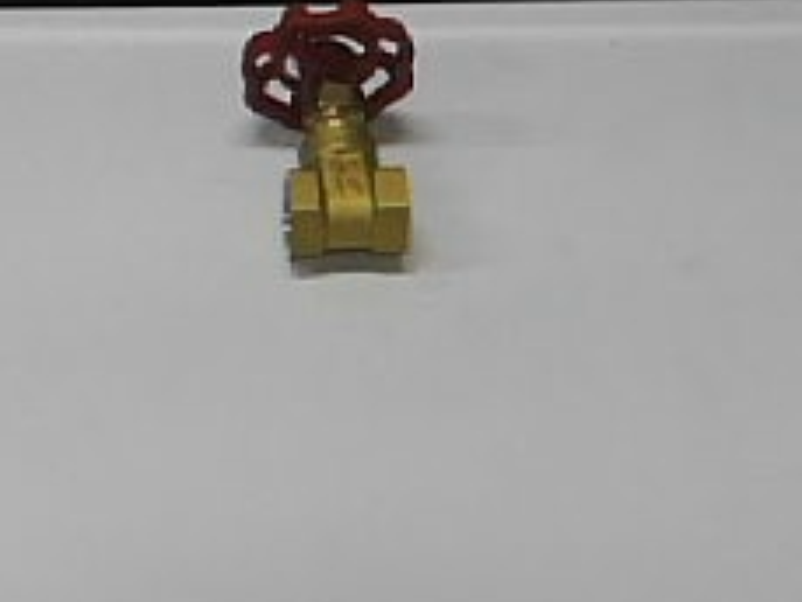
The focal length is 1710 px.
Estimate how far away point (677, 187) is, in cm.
51.6
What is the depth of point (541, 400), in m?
0.454
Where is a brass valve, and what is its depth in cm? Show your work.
Location: (327, 68)
Endpoints: (327, 8), (327, 264)
Size in the image = 264 - 8 = 256 px
Actual size ≈ 7.6 cm
Depth = focal length * actual size / size in the image = 1710 * 7.6 / 256 = 50.8 cm
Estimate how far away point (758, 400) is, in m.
0.457
